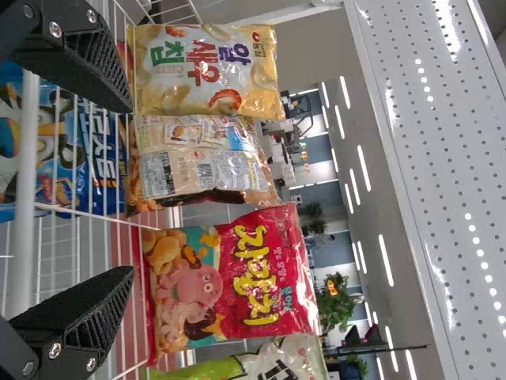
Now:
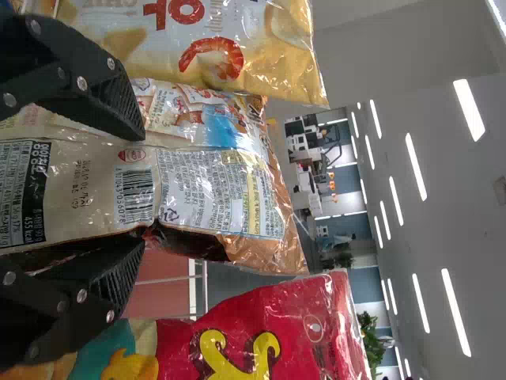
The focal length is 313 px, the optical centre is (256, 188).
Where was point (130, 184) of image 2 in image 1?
[202, 170]
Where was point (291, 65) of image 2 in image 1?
[266, 100]
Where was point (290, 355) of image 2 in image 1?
[270, 233]
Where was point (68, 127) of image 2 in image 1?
[171, 143]
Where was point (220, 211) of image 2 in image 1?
[239, 180]
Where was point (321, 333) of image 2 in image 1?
[283, 226]
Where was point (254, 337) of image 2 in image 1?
[255, 227]
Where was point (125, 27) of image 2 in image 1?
[178, 84]
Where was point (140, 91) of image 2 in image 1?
[196, 122]
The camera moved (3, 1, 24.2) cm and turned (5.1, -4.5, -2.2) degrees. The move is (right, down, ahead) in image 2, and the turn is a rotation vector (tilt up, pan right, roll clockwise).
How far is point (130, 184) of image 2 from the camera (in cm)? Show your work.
Same point in image 1: (202, 170)
Lens distortion: small
Corrected for the turn = (202, 170) rotated by (-5.1, 4.5, 2.2) degrees = (227, 196)
Shift in x = 227 - 130 = 97 px
Pixels from centre = 227 - 256 = -29 px
Depth = (focal length * move right - pixels from centre * move ahead) / shift = (313 * 3 - (-29) * 24.2) / 97 = (939 - (-701.8)) / 97 = 1640.8 / 97 = 16.9 cm
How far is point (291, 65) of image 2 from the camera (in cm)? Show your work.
Same point in image 1: (266, 100)
Lens distortion: small
Corrected for the turn = (266, 100) rotated by (-5.1, 4.5, 2.2) degrees = (293, 130)
Shift in y = 130 - 65 = 65 px
Pixels from centre = 130 - 188 = -58 px
Depth = (focal length * move down - pixels from centre * move ahead) / shift = (313 * 1 - (-58) * 24.2) / 65 = (313 - (-1403.6)) / 65 = 1716.6 / 65 = 26.4 cm
